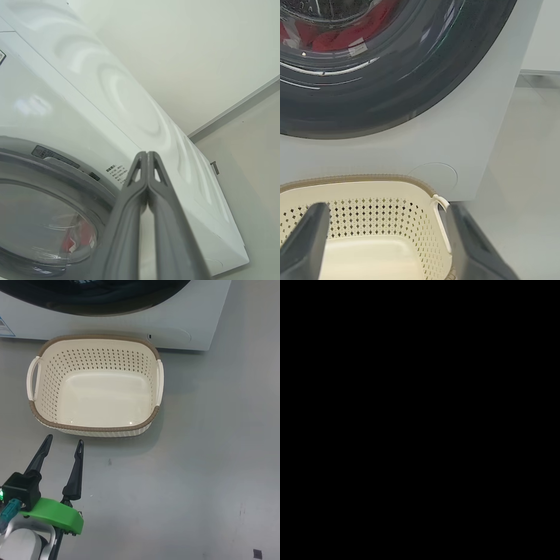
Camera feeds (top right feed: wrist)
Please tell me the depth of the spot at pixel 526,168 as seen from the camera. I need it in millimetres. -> 813 mm.
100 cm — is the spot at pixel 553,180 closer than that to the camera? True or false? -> True.
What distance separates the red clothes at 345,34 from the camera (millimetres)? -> 431 mm.
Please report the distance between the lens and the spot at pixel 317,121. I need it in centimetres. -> 41.5 cm.
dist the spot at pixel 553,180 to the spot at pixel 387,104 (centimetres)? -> 55.8 cm.
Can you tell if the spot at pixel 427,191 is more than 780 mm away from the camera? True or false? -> False.
